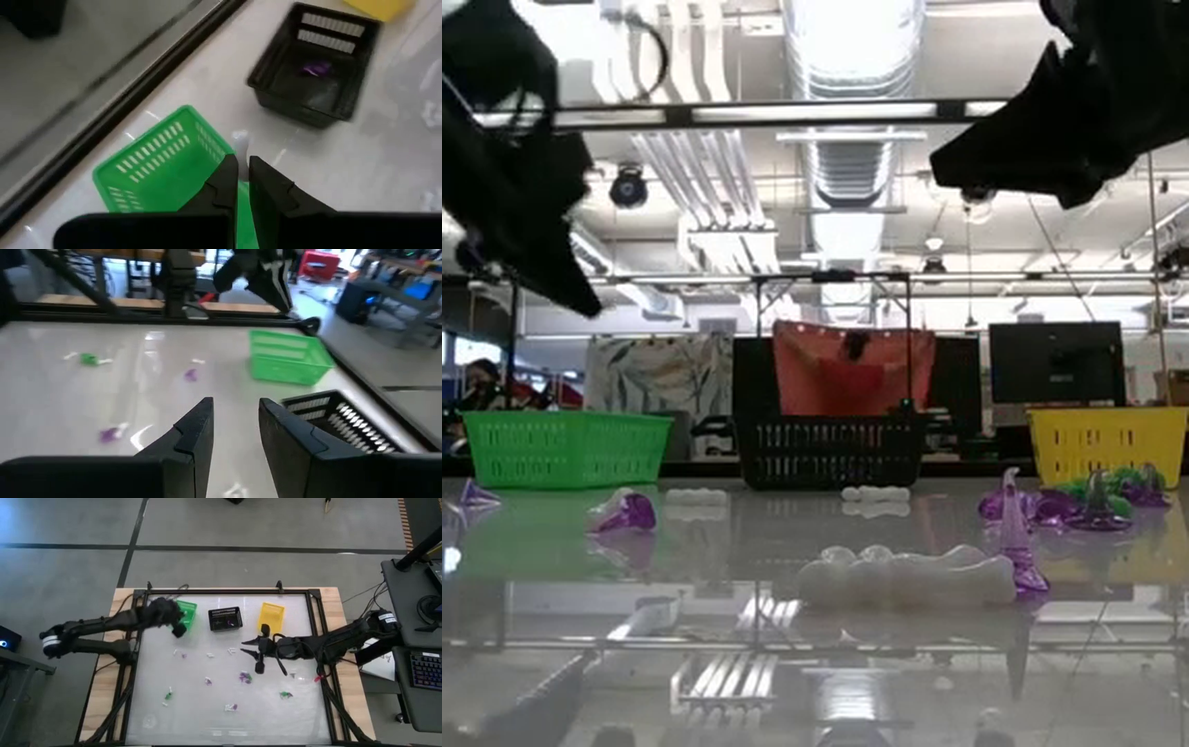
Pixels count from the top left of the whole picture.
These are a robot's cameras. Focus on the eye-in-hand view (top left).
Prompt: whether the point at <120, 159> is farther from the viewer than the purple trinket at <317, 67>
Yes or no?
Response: no

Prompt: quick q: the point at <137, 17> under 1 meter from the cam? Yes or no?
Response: no

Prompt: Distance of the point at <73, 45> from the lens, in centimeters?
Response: 172.1 centimeters

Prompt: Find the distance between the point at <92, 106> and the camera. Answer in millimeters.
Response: 1406 millimeters

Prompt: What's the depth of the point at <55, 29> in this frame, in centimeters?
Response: 177.5 centimeters

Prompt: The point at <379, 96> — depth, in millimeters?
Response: 276 millimeters

